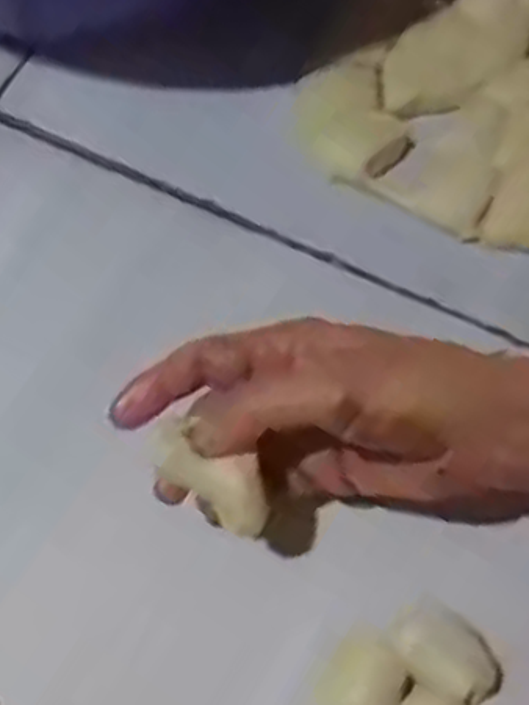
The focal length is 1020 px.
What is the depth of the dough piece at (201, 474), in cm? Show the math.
Endpoints: (153, 441), (269, 509)
Physical span ≈ 5.2 cm
Span in pixels = √((269 - 153)² + (509 - 441)²) = 134 px
Depth = focal length · physical span / span in pixels = 1020 · 5.2 / 134 = 39.6 cm
